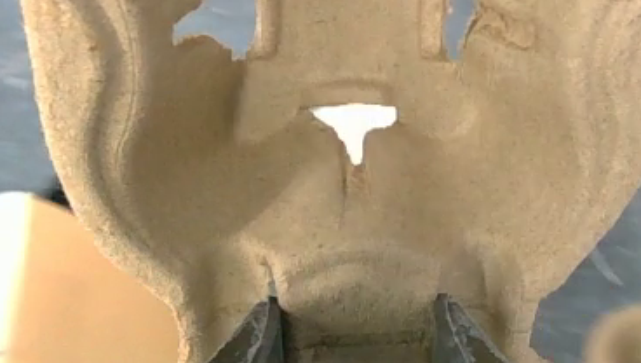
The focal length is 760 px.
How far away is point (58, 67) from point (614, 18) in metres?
0.09

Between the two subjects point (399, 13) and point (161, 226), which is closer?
point (161, 226)

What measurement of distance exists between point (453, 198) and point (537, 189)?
0.70 inches

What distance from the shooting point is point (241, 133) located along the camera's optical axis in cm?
16.3

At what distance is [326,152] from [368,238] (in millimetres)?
26

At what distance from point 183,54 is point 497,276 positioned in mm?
72

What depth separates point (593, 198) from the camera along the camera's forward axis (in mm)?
134

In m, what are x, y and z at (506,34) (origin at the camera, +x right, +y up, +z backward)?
(0.037, 0.029, -0.148)

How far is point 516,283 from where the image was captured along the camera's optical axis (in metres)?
0.14

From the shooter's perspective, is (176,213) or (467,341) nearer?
(467,341)

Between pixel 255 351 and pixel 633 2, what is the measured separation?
8.2 cm

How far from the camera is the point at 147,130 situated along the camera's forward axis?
0.13m

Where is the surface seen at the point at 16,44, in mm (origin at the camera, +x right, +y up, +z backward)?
(-292, 131, -759)

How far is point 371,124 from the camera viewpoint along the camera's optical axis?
0.17 metres

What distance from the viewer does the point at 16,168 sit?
709mm

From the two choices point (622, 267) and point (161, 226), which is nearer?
point (161, 226)

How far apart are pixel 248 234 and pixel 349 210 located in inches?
0.80

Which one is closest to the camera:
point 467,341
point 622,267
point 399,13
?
point 467,341

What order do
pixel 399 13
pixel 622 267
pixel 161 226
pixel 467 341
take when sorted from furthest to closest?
pixel 622 267 → pixel 399 13 → pixel 161 226 → pixel 467 341

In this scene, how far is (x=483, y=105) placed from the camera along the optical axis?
0.16 meters

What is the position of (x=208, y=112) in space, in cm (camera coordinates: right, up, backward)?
(-2.2, 1.3, -15.4)

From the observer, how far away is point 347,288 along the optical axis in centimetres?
14.0

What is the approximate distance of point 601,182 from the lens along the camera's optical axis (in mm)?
133
